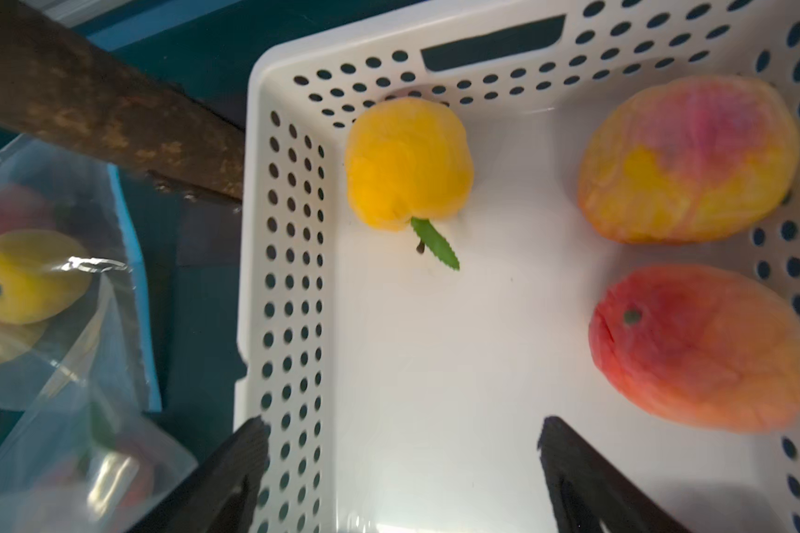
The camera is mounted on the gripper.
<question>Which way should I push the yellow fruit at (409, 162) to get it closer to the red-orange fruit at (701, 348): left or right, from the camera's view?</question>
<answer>right</answer>
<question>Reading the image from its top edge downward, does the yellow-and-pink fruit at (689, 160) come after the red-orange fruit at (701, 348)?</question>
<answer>no</answer>
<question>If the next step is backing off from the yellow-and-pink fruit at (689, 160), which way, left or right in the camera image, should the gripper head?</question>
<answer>left</answer>
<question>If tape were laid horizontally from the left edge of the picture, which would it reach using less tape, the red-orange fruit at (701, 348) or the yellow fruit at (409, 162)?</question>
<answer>the yellow fruit</answer>
